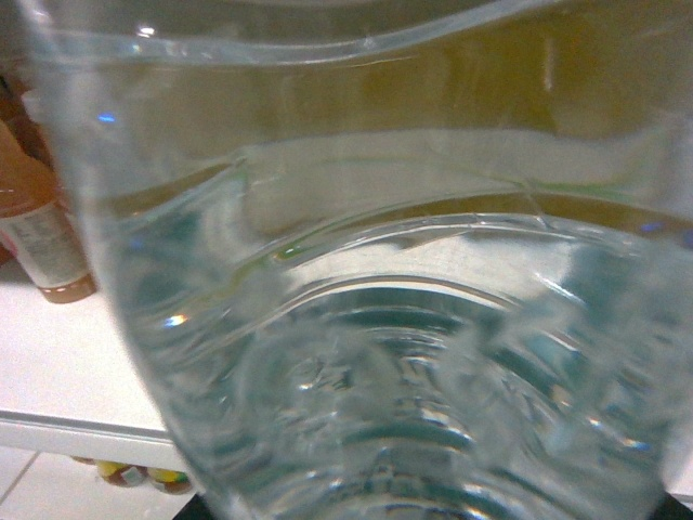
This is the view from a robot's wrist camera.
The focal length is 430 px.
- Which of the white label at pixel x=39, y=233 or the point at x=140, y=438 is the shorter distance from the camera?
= point at x=140, y=438
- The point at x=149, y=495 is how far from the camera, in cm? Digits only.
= 59.0
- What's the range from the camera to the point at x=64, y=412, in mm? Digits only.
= 340
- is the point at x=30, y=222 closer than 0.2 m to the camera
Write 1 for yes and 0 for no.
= 0
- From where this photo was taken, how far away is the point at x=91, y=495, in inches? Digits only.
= 23.5
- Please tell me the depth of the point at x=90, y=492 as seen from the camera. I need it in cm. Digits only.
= 60.0
